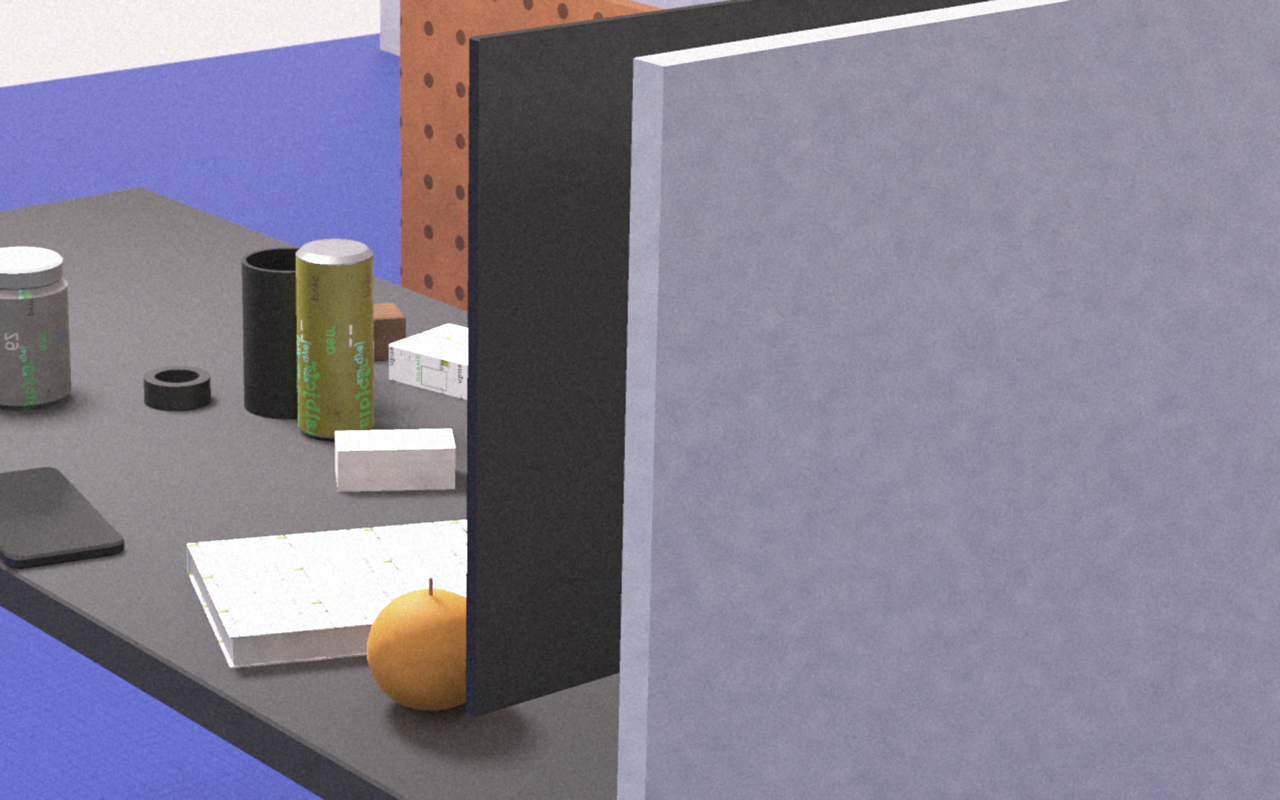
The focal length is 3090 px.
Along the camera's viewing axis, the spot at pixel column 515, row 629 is 5.0 ft out.
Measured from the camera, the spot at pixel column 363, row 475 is 6.8 ft away.
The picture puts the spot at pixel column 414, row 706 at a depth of 5.6 ft.
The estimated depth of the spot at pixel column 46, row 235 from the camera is 8.7 ft.
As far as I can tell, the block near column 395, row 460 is 6.8 ft from the camera.
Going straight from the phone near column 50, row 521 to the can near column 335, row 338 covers 0.8 ft.
